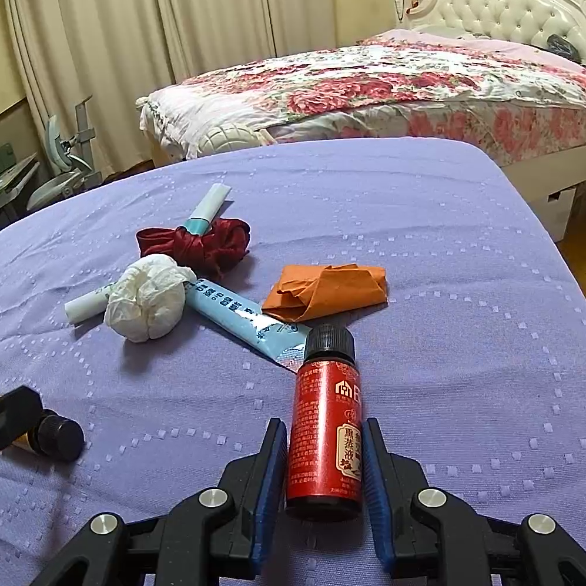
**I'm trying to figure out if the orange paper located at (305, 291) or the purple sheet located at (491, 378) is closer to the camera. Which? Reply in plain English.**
The purple sheet is nearer.

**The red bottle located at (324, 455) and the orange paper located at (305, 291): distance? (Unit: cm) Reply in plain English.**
approx 7.7 centimeters

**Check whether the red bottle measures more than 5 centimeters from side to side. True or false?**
false

